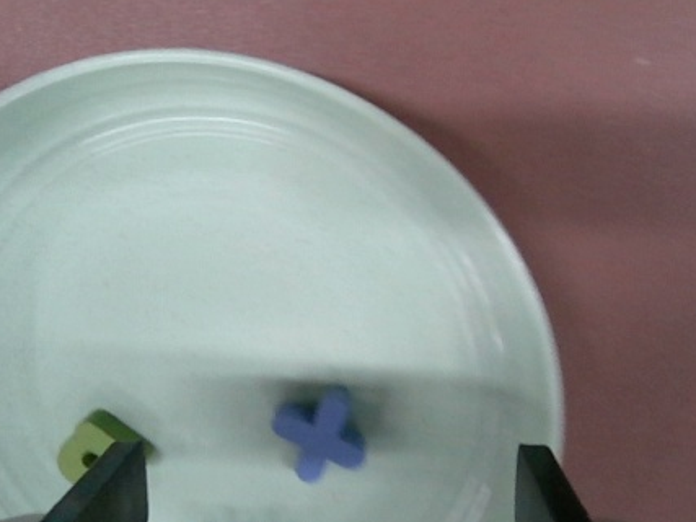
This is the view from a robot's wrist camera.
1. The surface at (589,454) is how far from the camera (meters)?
That's 0.196 meters.
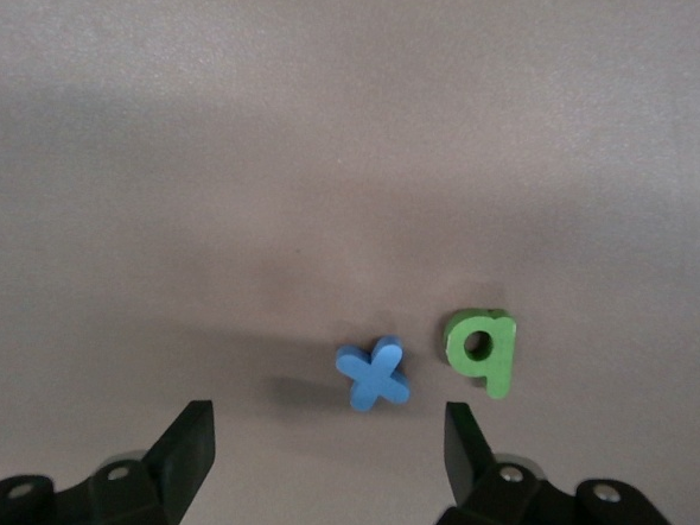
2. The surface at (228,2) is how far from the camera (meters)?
That's 0.142 meters.
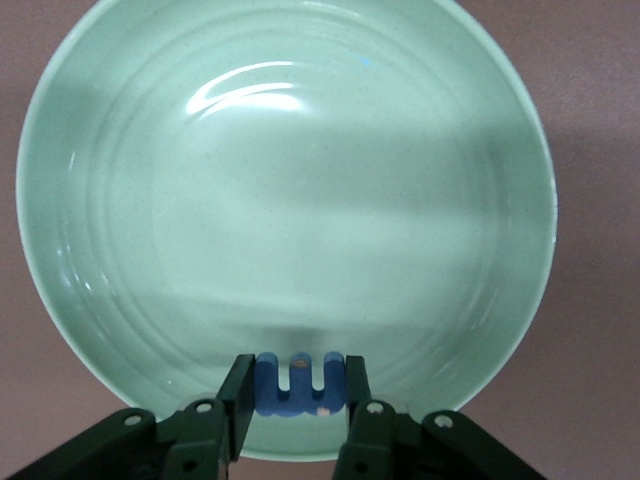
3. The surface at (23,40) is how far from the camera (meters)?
That's 0.151 meters.
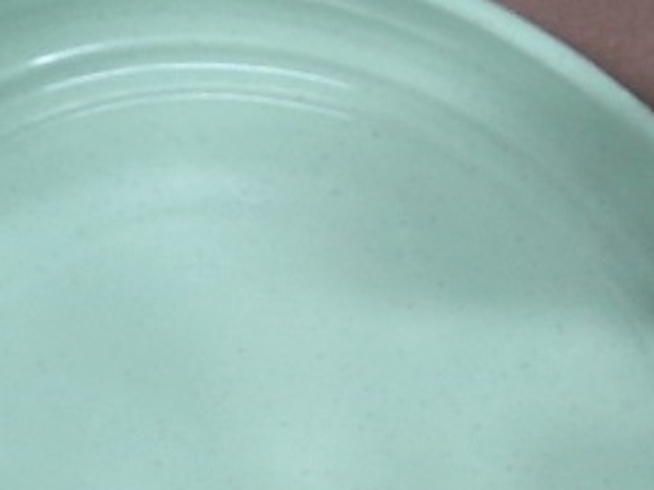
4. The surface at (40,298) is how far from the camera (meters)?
That's 0.162 meters.
